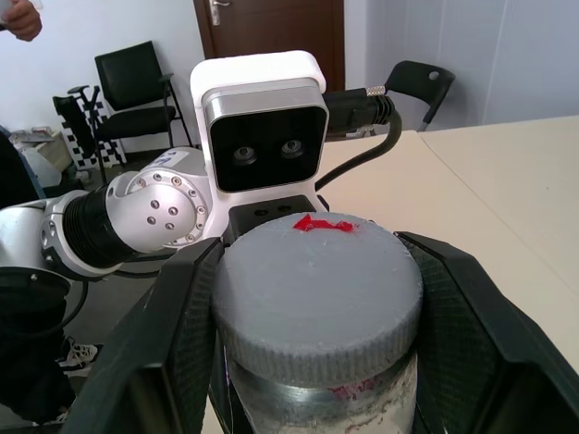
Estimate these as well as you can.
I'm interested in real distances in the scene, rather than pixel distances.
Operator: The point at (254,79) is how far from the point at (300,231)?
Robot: 6.4 centimeters
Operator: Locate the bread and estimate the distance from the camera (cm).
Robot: No bread in view
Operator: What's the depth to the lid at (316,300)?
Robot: 7.4 centimeters
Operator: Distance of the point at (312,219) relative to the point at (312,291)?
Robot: 2.7 centimeters
